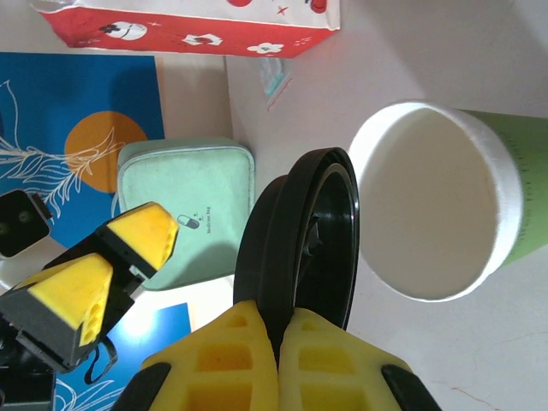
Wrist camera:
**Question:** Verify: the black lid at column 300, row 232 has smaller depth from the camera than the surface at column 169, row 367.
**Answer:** No.

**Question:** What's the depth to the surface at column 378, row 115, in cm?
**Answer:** I'd estimate 15.4 centimetres.

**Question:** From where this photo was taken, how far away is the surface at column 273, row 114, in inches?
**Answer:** Roughly 19.9 inches from the viewpoint.

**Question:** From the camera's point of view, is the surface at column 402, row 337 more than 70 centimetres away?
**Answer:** No.

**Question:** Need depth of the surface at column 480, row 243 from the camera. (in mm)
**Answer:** Depth: 121 millimetres.

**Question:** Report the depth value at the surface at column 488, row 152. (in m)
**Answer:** It's about 0.112 metres away.

